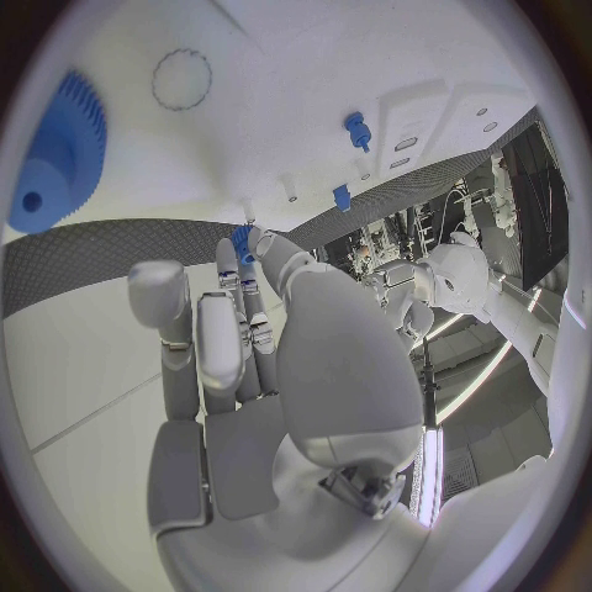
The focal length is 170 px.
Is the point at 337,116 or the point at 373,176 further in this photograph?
the point at 373,176

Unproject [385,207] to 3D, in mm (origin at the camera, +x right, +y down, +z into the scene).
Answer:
(262, -199, 397)

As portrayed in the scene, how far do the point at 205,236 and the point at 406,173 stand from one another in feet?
0.98

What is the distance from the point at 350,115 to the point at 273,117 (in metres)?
0.06

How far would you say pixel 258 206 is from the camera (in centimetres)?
16.6

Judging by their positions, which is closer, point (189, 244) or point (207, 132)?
point (207, 132)

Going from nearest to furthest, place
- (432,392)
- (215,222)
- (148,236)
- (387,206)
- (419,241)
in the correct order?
(148,236) → (215,222) → (387,206) → (432,392) → (419,241)

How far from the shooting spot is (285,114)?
71 mm

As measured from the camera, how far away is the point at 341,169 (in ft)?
0.49

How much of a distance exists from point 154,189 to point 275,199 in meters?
0.12

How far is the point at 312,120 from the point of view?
81 mm

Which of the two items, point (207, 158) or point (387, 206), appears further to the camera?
point (387, 206)

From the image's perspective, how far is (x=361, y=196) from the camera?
0.856 ft

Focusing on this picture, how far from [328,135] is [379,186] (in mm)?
191

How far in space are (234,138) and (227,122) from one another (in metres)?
0.01

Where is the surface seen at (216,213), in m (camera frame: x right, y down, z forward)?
(-0.073, -0.064, 0.145)

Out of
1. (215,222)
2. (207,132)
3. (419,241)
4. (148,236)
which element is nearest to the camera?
(207,132)

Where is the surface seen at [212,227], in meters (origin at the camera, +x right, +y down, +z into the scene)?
(-0.089, -0.062, 0.168)

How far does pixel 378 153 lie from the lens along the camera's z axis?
129mm

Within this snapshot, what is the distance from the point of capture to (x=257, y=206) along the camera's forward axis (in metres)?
0.17

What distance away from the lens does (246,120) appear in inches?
2.61

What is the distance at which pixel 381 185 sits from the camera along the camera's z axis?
0.23 m

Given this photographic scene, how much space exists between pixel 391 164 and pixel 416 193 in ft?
0.95
